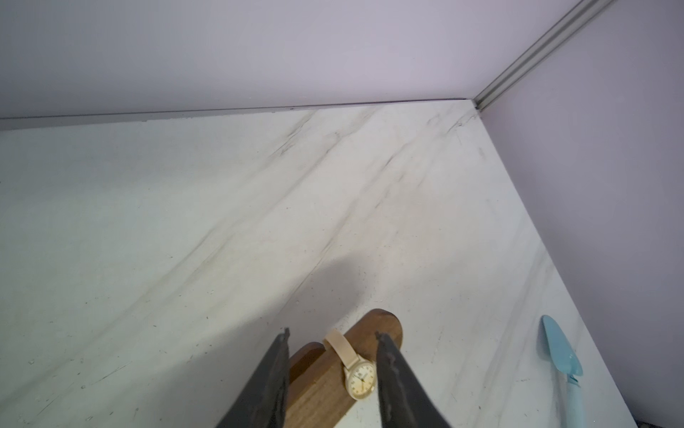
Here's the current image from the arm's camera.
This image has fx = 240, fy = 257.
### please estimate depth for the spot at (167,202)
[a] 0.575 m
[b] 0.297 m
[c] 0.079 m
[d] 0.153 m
b

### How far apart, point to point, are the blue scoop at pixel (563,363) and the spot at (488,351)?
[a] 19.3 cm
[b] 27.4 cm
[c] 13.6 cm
c

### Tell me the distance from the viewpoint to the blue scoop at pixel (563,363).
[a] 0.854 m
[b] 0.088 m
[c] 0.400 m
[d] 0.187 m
c

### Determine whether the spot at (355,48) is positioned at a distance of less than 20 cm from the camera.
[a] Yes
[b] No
b

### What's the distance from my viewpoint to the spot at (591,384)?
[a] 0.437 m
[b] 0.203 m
a

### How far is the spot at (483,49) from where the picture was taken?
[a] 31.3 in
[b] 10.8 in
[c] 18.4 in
c

